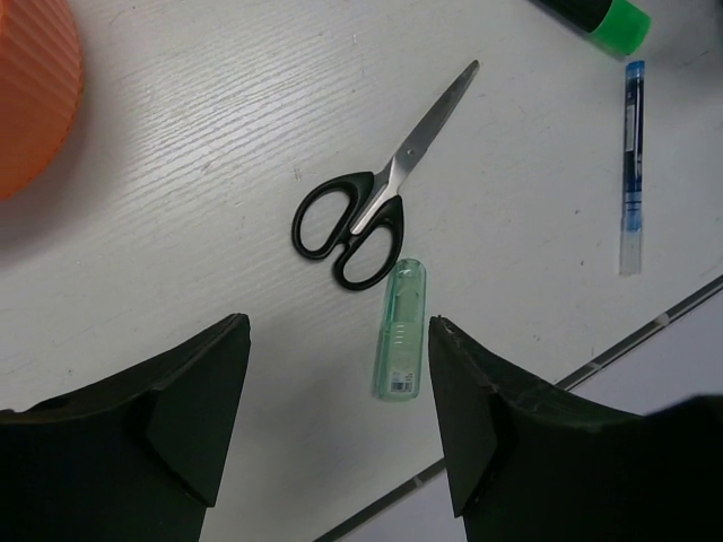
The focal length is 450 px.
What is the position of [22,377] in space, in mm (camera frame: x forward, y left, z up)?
(225, 170, -53)

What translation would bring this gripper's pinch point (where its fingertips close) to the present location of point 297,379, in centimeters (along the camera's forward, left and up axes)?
(11.1, 2.7, -4.5)

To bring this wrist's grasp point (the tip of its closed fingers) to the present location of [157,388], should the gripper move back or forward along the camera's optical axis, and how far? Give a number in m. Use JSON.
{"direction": "back", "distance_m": 0.065}

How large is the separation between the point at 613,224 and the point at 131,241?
1.002 feet

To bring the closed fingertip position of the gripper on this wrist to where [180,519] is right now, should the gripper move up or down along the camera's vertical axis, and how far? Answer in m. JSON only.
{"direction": "down", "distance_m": 0.035}

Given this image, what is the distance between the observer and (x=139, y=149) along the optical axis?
22.7 centimetres

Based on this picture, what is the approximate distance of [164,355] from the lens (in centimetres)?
10.4

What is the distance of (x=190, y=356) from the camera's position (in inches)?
4.08

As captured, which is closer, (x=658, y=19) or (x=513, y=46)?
(x=513, y=46)

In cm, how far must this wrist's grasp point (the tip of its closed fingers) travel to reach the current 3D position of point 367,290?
11.6

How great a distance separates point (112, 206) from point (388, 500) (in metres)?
0.239

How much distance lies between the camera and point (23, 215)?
218mm

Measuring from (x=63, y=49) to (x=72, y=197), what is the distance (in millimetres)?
74

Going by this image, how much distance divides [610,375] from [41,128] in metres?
0.362

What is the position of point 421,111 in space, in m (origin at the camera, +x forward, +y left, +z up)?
(0.262, -0.041, 0.097)

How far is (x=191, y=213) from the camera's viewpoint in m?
0.237

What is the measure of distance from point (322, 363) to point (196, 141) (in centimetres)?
14.2

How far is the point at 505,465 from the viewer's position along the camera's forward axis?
0.240 ft

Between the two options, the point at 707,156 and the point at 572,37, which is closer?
the point at 572,37

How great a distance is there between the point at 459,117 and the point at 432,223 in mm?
66

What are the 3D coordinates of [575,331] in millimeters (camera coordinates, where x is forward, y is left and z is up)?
(305, -154, -39)

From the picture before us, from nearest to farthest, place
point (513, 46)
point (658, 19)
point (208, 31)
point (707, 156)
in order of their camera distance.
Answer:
point (208, 31) → point (513, 46) → point (658, 19) → point (707, 156)

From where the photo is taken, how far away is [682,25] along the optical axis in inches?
11.82

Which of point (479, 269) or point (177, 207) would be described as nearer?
point (177, 207)

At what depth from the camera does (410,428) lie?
282 mm

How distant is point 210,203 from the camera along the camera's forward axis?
0.239 metres

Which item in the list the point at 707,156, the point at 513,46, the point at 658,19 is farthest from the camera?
the point at 707,156
